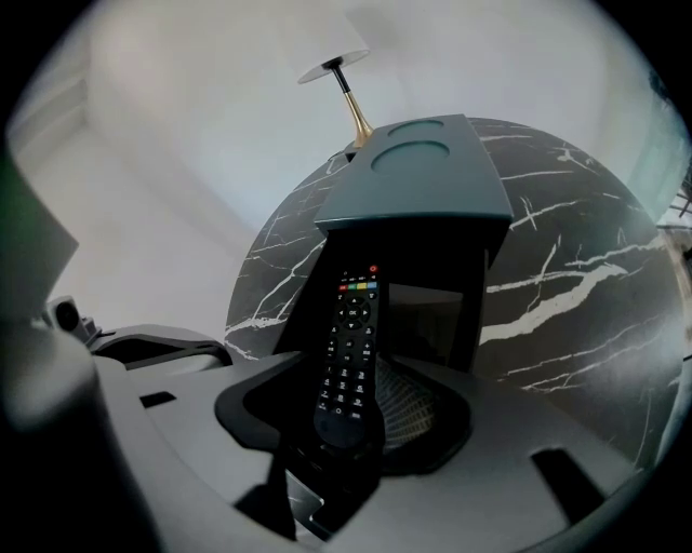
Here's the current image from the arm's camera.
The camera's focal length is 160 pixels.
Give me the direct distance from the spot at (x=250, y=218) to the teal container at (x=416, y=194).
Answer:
About 93.6 cm.
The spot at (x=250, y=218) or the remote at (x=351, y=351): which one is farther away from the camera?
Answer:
The spot at (x=250, y=218).
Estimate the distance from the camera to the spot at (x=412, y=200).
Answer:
About 10.4 cm.
